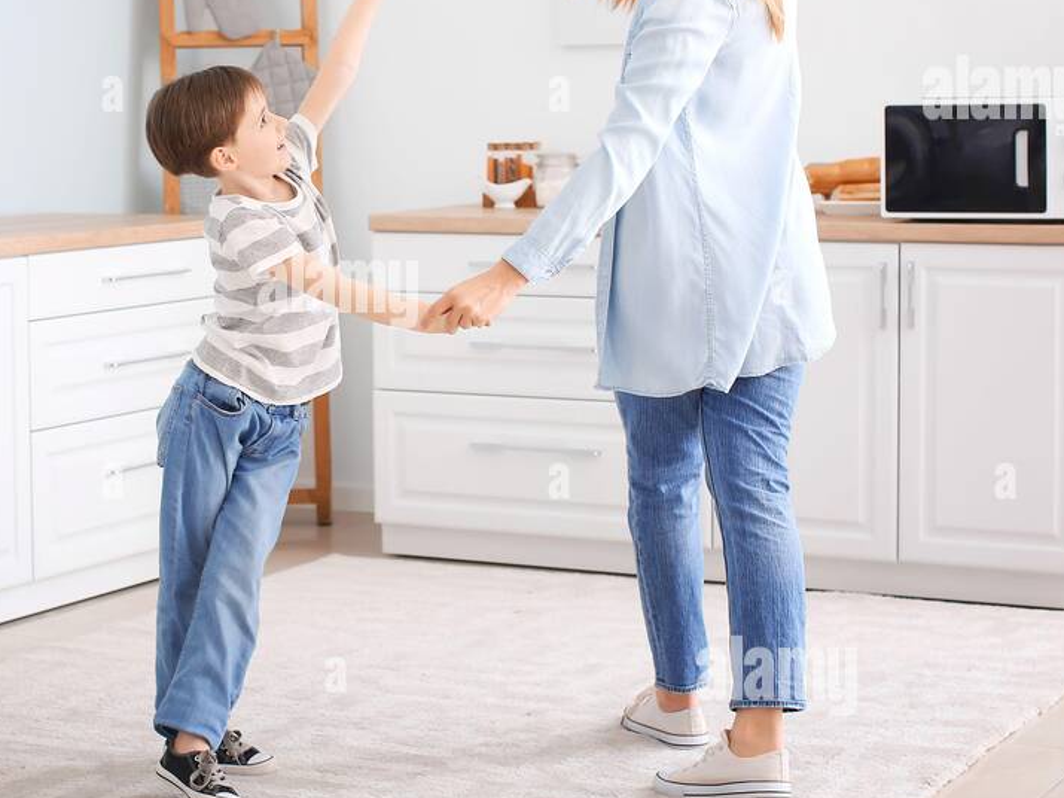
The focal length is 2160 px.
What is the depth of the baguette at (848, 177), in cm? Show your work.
Edges: (808, 181), (881, 171)
Physical size ≈ 15.5 cm
Size in pixels = sqrt((881 - 808)^2 + (181 - 171)^2) = 74 px
Distance from the camera = focal length * physical size / size in pixels = 2160 * 15.5 / 74 = 452.4 cm
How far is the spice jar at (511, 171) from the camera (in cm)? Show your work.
Edges: (511, 141), (511, 208)
Physical size ≈ 15.3 cm
Size in pixels = 208 - 141 = 67 px
Distance from the camera = focal length * physical size / size in pixels = 2160 * 15.3 / 67 = 493.3 cm
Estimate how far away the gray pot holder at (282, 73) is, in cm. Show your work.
Edges: (260, 49), (301, 104)
Physical size ≈ 16.7 cm
Size in pixels = sqrt((301 - 260)^2 + (104 - 49)^2) = 69 px
Distance from the camera = focal length * physical size / size in pixels = 2160 * 16.7 / 69 = 522.8 cm
